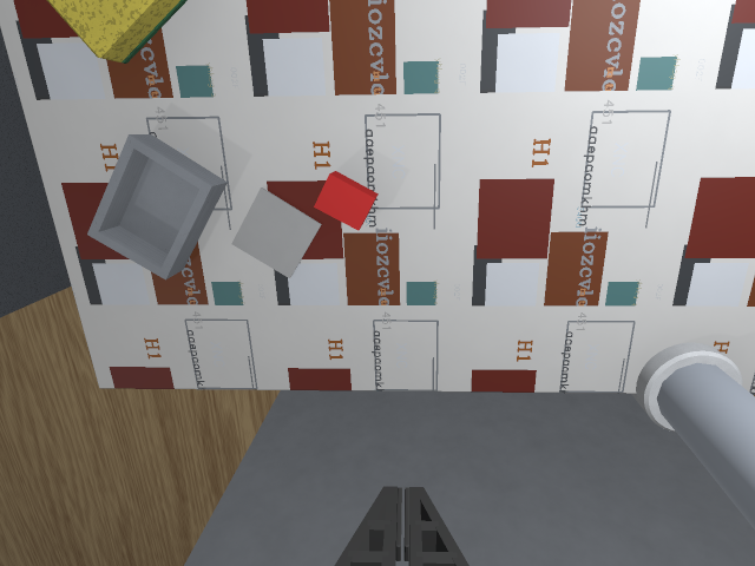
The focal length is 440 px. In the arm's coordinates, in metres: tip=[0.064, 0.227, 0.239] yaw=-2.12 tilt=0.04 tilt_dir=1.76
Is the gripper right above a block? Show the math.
Block: pixel (346, 199)
Going straight down, the gripper lands at: (417, 239)
Offset right in the picture ≈ -0.058 m
Offset up in the picture ≈ 0.038 m
Picture right, in the arm's axes = (cos(yaw), sin(yaw)) = (cos(-2.12), sin(-2.12)) = (-0.522, -0.853)
Picture up, in the arm's axes = (-sin(yaw), cos(yaw)) = (0.853, -0.522)
Move = offset right × picture right + offset up × picture up = -0.058 × (-0.522, -0.853) + 0.038 × (0.853, -0.522) = (0.063, 0.030) m
New position = tip + move = (0.064, 0.227) + (0.063, 0.030) = (0.127, 0.257) m
Length of the move = √(0.063² + 0.030²) = 0.070 m
Lined up (within 0.02 m)? 0.070 ≥ 0.02, so no
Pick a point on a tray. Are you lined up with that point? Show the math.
Tray: pixel (156, 205)
Going straight down, the gripper lands at: (417, 239)
Offset right in the picture ≈ -0.232 m
Offset up in the picture ≈ 0.025 m
Picture right, in the arm's axes = (cos(yaw), sin(yaw)) = (cos(-2.12), sin(-2.12)) = (-0.522, -0.853)
Picture up, in the arm's axes = (-sin(yaw), cos(yaw)) = (0.853, -0.522)
Move = offset right × picture right + offset up × picture up = -0.232 × (-0.522, -0.853) + 0.025 × (0.853, -0.522) = (0.142, 0.185) m
New position = tip + move = (0.064, 0.227) + (0.142, 0.185) = (0.206, 0.412) m
Length of the move = √(0.142² + 0.185²) = 0.233 m
Lined up (within 0.02 m)? 0.233 ≥ 0.02, so no
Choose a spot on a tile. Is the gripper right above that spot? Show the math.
Tile: pixel (276, 232)
Going straight down, the gripper lands at: (417, 239)
Offset right in the picture ≈ -0.126 m
Offset up in the picture ≈ 0.003 m
Picture right, in the arm's axes = (cos(yaw), sin(yaw)) = (cos(-2.12), sin(-2.12)) = (-0.522, -0.853)
Picture up, in the arm's axes = (-sin(yaw), cos(yaw)) = (0.853, -0.522)
Move = offset right × picture right + offset up × picture up = -0.126 × (-0.522, -0.853) + 0.003 × (0.853, -0.522) = (0.068, 0.106) m
New position = tip + move = (0.064, 0.227) + (0.068, 0.106) = (0.132, 0.333) m
Length of the move = √(0.068² + 0.106²) = 0.126 m
Lined up (within 0.02 m)? 0.126 ≥ 0.02, so no
